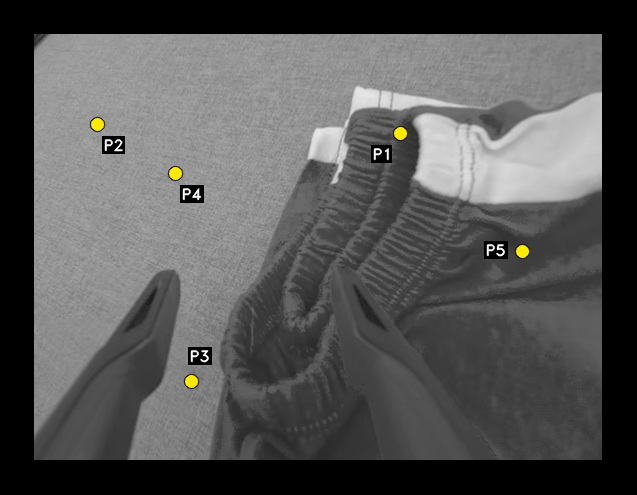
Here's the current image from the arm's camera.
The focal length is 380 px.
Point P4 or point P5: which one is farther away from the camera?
point P4
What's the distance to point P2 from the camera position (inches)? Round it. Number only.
9
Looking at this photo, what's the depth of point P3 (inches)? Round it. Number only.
6
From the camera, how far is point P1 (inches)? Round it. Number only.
5
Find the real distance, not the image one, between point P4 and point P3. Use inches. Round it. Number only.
4
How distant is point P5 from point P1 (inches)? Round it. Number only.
2
